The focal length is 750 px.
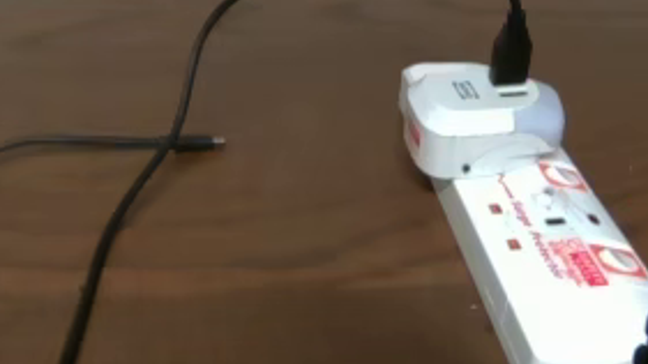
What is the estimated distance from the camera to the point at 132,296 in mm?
325

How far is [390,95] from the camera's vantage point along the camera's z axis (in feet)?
1.48

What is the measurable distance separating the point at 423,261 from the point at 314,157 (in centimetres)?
9.1

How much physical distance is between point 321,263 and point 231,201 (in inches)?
2.39

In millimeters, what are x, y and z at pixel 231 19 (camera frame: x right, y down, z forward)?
(-67, -117, 529)

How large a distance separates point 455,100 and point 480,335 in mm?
106

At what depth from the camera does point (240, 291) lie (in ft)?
1.08

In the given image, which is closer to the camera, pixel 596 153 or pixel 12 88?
pixel 596 153

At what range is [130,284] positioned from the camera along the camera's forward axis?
330mm

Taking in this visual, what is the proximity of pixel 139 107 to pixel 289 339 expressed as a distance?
0.641ft

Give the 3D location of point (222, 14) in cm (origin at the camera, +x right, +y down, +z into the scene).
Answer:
(-7.4, -12.2, 53.3)

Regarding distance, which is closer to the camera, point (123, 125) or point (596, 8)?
point (123, 125)

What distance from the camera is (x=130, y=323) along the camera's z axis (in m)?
0.31

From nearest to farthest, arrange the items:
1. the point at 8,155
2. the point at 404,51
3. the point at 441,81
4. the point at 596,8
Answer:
the point at 441,81, the point at 8,155, the point at 404,51, the point at 596,8

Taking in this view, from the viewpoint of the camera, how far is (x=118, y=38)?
0.51 metres

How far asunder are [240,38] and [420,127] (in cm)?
19.9

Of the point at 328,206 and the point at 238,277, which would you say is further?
the point at 328,206

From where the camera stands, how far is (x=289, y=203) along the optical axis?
0.37 meters

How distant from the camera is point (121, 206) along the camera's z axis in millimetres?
367

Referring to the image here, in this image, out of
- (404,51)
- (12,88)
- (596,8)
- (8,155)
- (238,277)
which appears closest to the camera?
(238,277)

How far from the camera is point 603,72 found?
1.564ft

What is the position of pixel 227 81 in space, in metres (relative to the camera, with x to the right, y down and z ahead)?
(-0.061, -0.063, 0.463)

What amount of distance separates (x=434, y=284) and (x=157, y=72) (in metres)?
0.23
